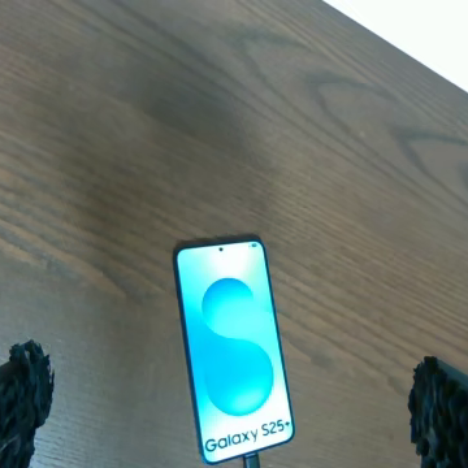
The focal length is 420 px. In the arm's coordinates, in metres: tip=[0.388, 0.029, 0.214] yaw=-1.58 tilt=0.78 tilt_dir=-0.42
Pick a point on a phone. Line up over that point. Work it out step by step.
Phone: at (243, 414)
Spot straight below the gripper: (110, 353)
Offset right in the image ~ 0.098 m
Offset up in the image ~ -0.042 m
Image right, in the arm's axes = (cos(yaw), sin(yaw)) = (cos(-1.58), sin(-1.58)) = (-0.009, -1.000)
Image up, in the arm's axes = (-sin(yaw), cos(yaw)) = (1.000, -0.009)
Move = offset right * image right + offset up * image up = 0.098 * (-0.009, -1.000) + (-0.042) * (1.000, -0.009) = (-0.043, -0.098) m
Goal = tip + move = (0.388, 0.029) + (-0.043, -0.098) = (0.345, -0.069) m
Length of the move = sqrt((-0.043)**2 + (-0.098)**2) = 0.107 m
Already lined up (within 0.02 m)? 0.107 >= 0.02, so no
